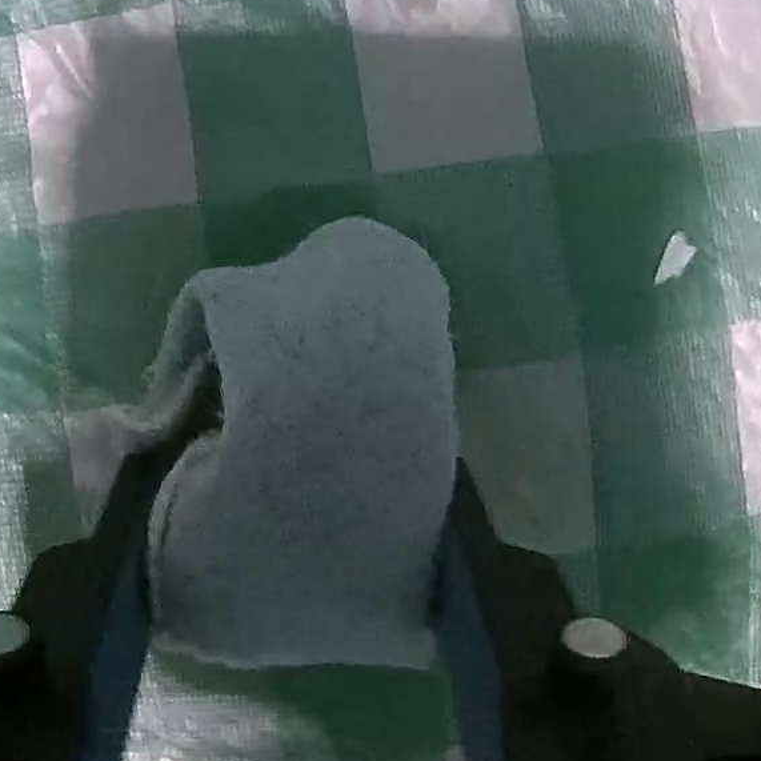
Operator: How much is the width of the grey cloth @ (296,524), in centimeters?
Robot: I'd put it at 3.3 cm.
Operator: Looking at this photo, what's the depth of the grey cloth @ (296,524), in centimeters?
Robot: Roughly 9.7 cm.
